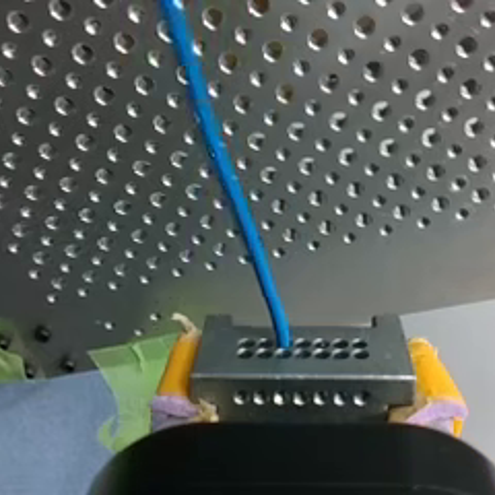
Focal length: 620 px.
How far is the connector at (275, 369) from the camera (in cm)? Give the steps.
Real span ≈ 3.7 cm
Opposite edges: (192, 369), (413, 369)
Span in the image = 413 - 192 = 221 px
Depth = focal length * real span / span in the image = 620 * 3.7 / 221 = 10.4 cm
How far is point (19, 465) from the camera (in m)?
0.51
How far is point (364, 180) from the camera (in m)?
0.30
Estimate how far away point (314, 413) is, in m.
0.10
